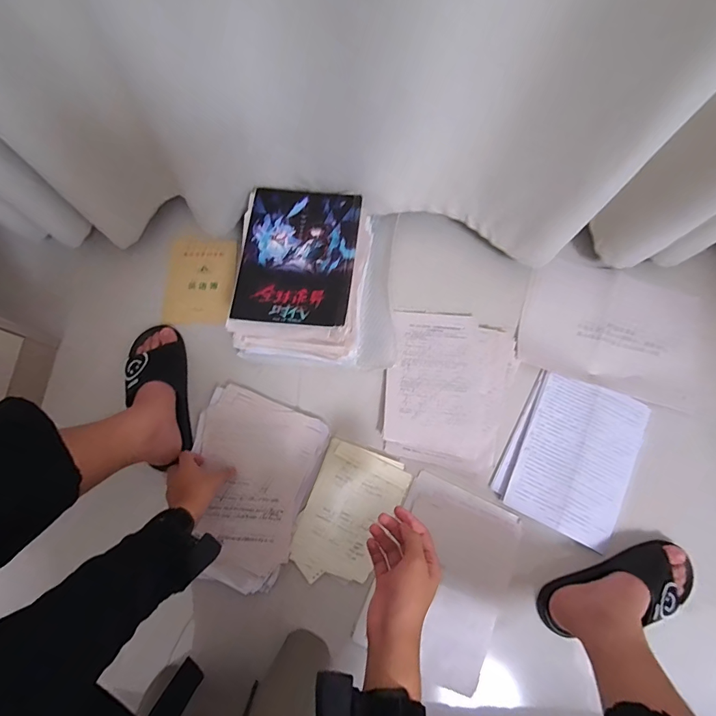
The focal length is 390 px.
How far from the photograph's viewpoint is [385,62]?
595mm

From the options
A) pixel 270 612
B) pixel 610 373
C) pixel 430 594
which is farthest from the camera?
pixel 610 373

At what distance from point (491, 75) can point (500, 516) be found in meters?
0.726

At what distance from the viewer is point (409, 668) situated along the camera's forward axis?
0.369m

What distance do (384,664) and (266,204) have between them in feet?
2.226

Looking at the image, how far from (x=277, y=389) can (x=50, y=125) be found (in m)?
0.565

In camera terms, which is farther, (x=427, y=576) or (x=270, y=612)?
(x=270, y=612)

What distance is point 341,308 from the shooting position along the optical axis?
629 mm

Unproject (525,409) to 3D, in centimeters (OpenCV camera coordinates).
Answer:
(32.4, 10.0, 74.8)

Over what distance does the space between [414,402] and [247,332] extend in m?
0.332

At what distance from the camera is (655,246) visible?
692mm

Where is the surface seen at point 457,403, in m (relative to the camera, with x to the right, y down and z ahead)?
(0.189, 0.085, 0.730)

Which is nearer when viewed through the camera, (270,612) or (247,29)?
(247,29)

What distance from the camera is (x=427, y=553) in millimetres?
468

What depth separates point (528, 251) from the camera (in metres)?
0.733

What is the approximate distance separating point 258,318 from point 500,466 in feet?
1.686

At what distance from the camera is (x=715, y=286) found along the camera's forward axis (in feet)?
2.644

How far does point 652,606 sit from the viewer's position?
0.612 meters

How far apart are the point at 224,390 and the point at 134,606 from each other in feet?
1.215

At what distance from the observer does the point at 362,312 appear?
79.5 centimetres

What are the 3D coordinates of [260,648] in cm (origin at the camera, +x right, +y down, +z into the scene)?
(-15.7, 46.7, 62.1)

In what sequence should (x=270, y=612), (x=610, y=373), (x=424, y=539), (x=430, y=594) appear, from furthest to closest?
(x=610, y=373) > (x=270, y=612) > (x=424, y=539) > (x=430, y=594)

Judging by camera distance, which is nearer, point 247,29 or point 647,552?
point 247,29
